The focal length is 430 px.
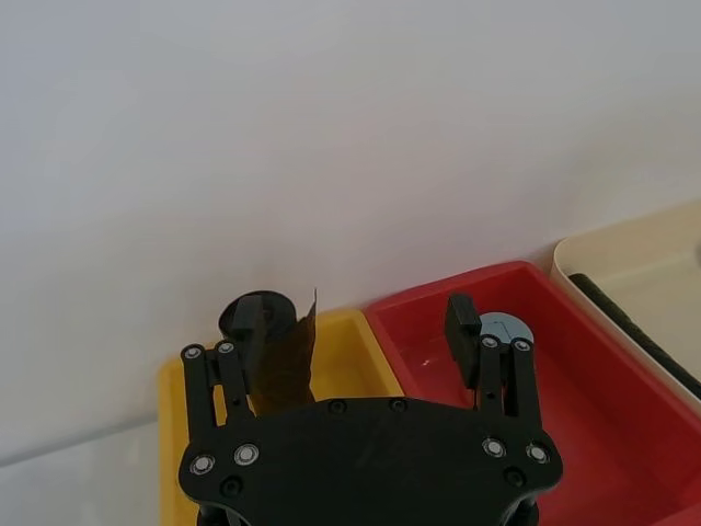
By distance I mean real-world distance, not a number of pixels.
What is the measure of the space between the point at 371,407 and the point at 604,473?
1.128ft

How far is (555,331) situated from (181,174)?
368 millimetres

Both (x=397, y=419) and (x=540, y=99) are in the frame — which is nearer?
(x=397, y=419)

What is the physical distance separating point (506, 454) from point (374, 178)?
0.856 ft

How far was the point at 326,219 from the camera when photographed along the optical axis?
1.127ft

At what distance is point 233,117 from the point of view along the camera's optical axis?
0.27 metres

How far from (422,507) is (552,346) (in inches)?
15.38

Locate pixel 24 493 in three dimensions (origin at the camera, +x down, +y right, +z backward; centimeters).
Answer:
(19.7, -27.9, -36.8)

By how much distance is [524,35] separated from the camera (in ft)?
1.05

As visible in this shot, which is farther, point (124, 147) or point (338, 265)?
point (338, 265)

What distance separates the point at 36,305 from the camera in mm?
299

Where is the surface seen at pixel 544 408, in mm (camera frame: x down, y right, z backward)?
(134, 183, -400)

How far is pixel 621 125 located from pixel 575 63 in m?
0.10

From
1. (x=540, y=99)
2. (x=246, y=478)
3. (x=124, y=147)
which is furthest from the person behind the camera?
(x=540, y=99)

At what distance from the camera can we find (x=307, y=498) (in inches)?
3.74

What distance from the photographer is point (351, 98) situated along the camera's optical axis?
0.965 ft

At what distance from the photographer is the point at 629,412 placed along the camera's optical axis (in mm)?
363

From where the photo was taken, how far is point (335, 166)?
12.57 inches

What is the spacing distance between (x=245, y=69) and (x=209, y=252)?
131 mm

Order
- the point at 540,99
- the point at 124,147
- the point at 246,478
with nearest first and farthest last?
the point at 246,478, the point at 124,147, the point at 540,99

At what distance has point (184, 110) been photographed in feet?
0.84

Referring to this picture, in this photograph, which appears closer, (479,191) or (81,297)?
(81,297)

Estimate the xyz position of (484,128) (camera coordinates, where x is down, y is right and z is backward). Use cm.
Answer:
(-11.2, 11.1, -35.3)
